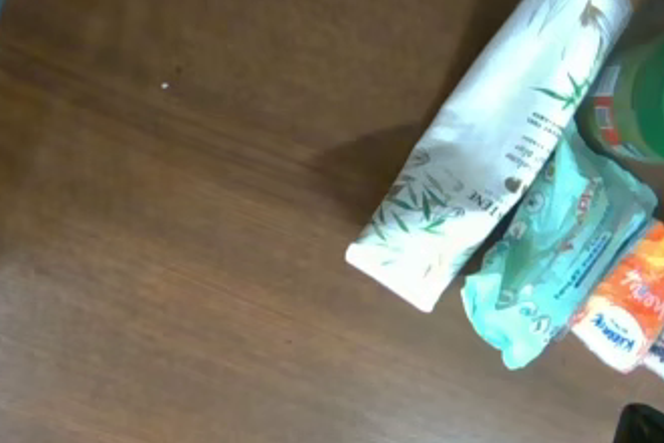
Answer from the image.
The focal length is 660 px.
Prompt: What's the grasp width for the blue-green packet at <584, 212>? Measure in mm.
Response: Around 57 millimeters.

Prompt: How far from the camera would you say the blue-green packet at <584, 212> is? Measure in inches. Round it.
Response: Around 13 inches.

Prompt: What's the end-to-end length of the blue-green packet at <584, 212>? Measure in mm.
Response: Around 118 millimeters.

